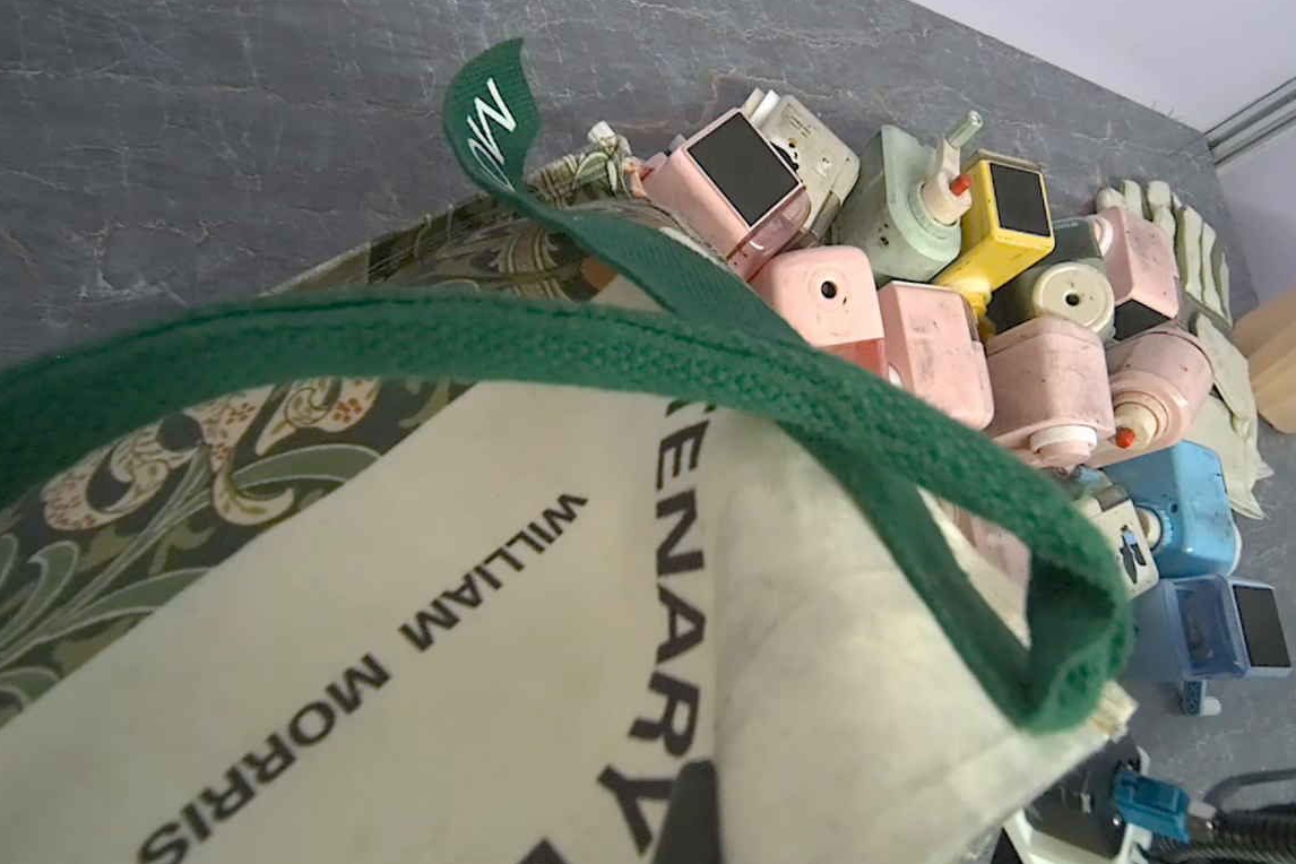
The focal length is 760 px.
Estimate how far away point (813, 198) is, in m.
0.42
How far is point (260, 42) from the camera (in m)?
0.35
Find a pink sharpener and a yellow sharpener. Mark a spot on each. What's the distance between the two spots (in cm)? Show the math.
Pink sharpener: pixel (938, 361), depth ≈ 38.8 cm
Yellow sharpener: pixel (1005, 229), depth ≈ 42.2 cm
Offset in the image plane ≈ 8.4 cm
Depth offset = 42.2 − 38.8 = 3.4 cm
Straight-line distance = √(offset in the image plane² + depth offset²) = √(8.4² + 3.4²) = 9.1 cm
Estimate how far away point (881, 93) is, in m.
0.56
